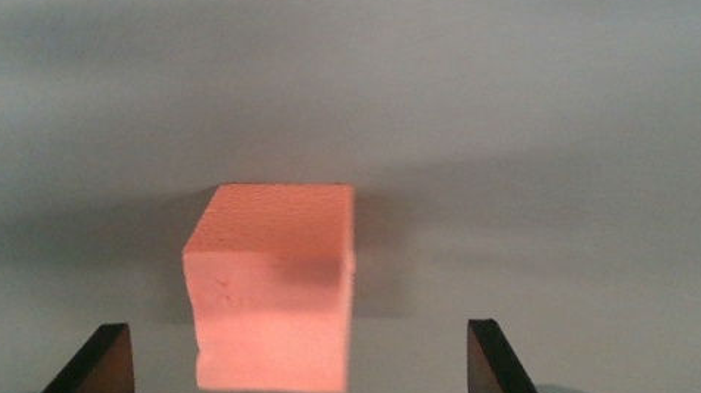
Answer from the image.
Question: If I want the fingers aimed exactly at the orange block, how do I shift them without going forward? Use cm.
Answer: left 1.3, up 1.1

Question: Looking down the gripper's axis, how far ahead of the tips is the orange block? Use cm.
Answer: 3.9

